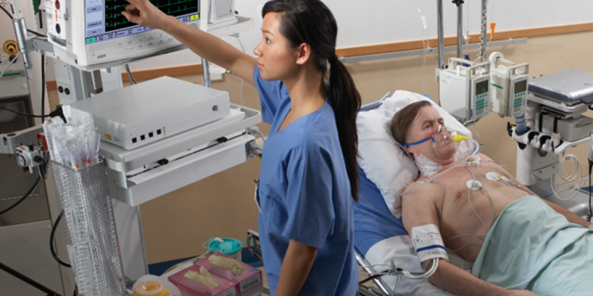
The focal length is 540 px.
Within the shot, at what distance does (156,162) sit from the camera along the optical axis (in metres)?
1.39

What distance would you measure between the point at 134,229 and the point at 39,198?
842 millimetres

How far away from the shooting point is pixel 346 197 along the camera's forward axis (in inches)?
52.2

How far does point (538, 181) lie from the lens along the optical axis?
2.63 m

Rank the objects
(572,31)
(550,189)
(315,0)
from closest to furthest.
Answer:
(315,0) → (550,189) → (572,31)

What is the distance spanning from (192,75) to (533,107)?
1651mm

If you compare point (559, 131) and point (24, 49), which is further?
point (559, 131)

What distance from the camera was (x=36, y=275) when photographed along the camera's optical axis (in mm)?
2385

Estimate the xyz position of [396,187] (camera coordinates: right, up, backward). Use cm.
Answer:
(41, -16, -224)

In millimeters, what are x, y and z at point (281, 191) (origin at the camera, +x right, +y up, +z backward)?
(-37, -105, -1303)

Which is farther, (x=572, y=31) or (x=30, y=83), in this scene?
(x=572, y=31)

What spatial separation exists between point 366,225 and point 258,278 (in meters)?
0.66

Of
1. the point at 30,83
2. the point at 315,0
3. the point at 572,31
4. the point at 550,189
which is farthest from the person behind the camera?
the point at 572,31

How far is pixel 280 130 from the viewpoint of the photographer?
1.38m

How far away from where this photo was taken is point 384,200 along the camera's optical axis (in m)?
2.28

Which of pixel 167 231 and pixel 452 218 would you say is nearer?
pixel 452 218

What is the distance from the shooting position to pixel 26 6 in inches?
86.9

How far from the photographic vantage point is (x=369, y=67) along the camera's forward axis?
2979mm

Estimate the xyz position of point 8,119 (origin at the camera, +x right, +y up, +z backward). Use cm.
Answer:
(-114, 11, -213)

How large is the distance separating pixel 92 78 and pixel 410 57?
6.24 ft

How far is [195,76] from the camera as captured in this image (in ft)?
9.00

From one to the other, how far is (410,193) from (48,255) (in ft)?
5.18

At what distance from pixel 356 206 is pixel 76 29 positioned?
1.31 meters
